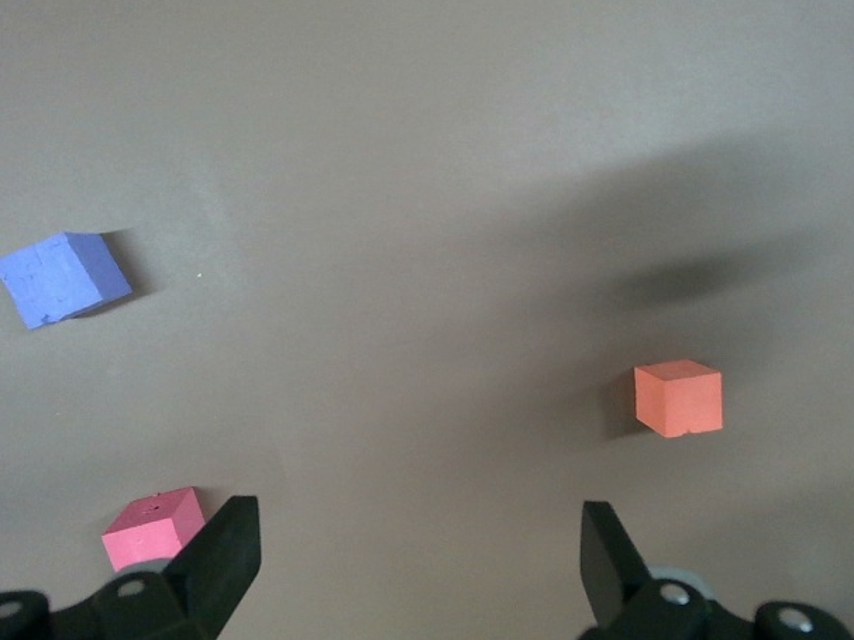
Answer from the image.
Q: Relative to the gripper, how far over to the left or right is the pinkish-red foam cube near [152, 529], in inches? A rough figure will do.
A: 10 left
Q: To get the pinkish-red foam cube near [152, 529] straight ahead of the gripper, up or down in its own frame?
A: down
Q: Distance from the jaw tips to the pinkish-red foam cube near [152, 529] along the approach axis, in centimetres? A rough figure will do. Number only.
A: 30
